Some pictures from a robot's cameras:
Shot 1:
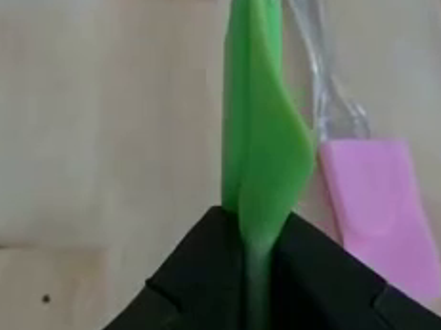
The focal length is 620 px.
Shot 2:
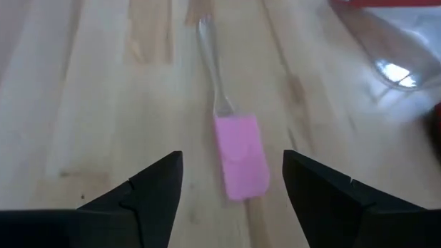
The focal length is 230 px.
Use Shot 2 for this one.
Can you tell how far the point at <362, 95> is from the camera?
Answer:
By my estimate, the point at <362, 95> is 209 mm from the camera.
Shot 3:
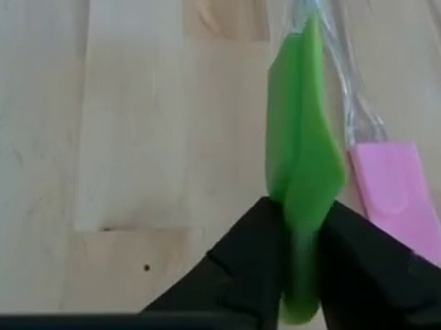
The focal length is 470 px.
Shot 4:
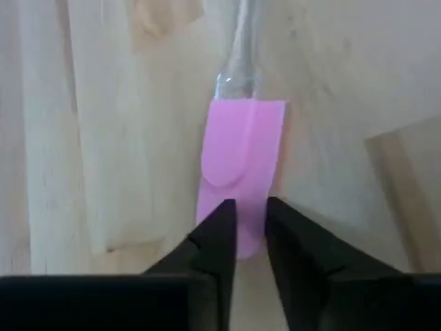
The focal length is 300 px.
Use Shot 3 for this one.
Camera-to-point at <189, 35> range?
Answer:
The distance between the lens and the point at <189, 35> is 226 mm.
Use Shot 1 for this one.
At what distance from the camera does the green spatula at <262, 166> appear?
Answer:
The camera's distance to the green spatula at <262, 166> comes out to 95 mm.
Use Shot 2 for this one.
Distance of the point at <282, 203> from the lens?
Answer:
The point at <282, 203> has a depth from the camera of 159 mm.
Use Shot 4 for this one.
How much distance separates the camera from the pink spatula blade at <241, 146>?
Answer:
The pink spatula blade at <241, 146> has a depth from the camera of 89 mm.
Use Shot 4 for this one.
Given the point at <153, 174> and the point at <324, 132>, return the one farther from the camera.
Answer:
Between the point at <153, 174> and the point at <324, 132>, the more distant from the lens is the point at <153, 174>.
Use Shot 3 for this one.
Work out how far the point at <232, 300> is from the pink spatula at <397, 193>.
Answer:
The estimated distance from the pink spatula at <397, 193> to the point at <232, 300> is 158 mm.
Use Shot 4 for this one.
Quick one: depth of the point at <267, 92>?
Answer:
Seen from the camera, the point at <267, 92> lies at a depth of 86 mm.
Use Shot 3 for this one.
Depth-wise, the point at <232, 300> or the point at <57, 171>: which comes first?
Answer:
From the camera's viewpoint, the closer of the point at <232, 300> and the point at <57, 171> is the point at <232, 300>.
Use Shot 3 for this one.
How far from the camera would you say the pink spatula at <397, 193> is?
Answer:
The pink spatula at <397, 193> has a depth from the camera of 200 mm.
